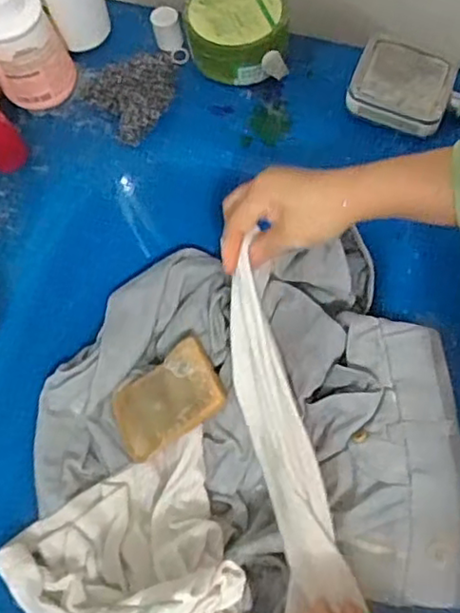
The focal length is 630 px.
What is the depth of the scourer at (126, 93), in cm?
61.5
